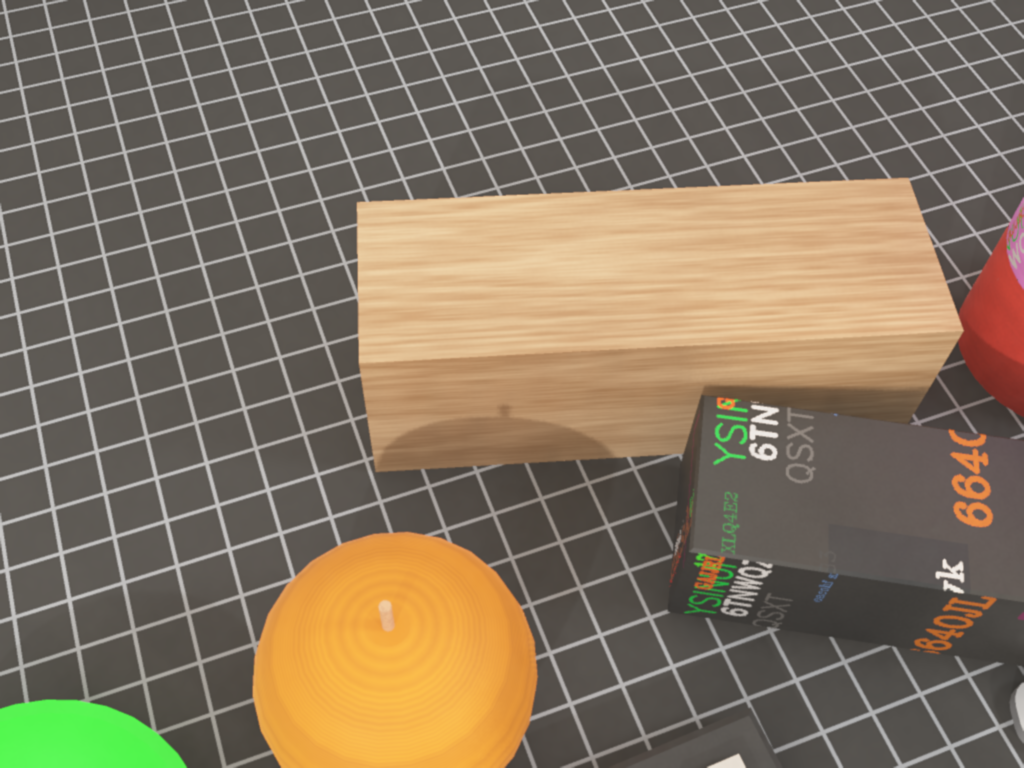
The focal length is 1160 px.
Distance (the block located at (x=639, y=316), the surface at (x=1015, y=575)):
11 cm
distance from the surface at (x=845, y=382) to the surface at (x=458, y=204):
11 cm
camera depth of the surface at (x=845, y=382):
30 cm
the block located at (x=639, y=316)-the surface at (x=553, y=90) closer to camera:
The block located at (x=639, y=316)
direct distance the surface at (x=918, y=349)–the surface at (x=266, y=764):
19 cm
